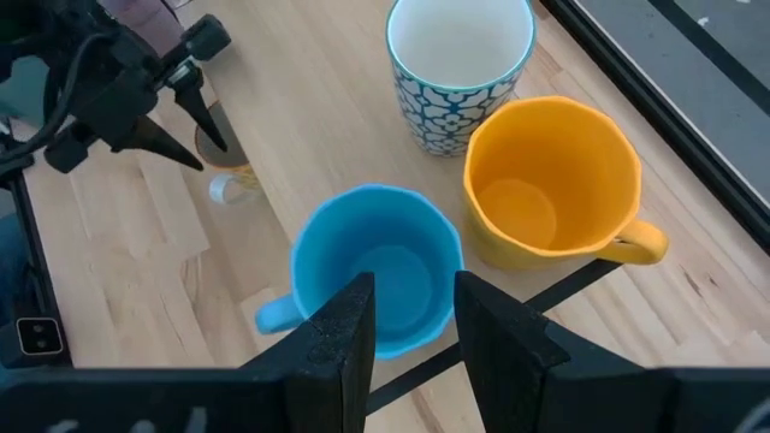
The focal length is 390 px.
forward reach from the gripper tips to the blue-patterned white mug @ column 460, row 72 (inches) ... 5.5
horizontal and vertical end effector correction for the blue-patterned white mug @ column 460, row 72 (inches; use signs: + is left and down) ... (-1.3, -2.3)
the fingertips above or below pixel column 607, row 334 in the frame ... above
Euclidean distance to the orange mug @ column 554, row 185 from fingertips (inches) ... 7.8
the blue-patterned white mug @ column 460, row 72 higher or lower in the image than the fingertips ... higher
